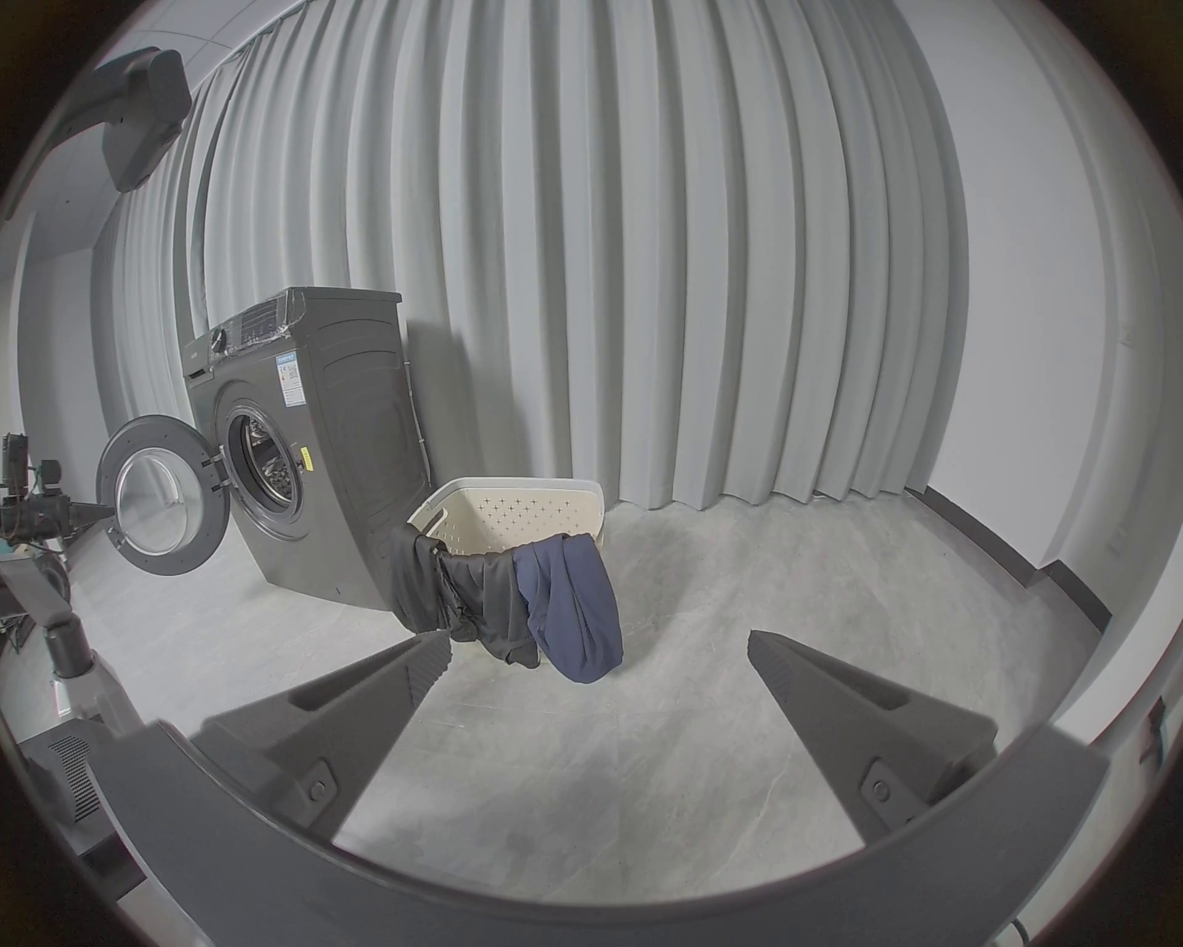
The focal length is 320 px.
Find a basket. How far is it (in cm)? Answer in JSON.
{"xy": [478, 514], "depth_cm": 77.9}
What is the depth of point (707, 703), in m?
0.549
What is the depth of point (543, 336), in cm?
95.6
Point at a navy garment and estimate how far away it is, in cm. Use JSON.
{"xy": [564, 587], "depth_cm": 47.8}
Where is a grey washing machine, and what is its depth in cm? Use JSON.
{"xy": [305, 439], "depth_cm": 54.4}
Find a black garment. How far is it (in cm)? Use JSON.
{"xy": [470, 597], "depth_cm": 54.2}
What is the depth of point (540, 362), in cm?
99.2
